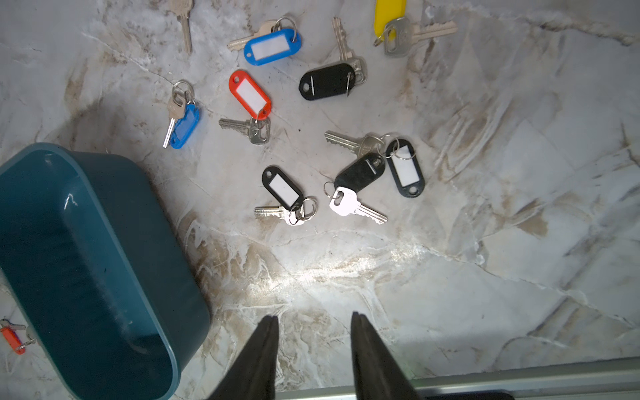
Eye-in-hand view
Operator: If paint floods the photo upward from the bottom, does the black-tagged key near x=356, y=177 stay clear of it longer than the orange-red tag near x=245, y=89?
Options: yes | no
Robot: no
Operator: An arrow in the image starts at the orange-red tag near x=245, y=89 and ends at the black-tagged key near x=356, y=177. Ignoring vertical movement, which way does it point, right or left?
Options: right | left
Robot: right
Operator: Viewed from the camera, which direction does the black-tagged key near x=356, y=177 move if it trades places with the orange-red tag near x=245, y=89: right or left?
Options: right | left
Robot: left
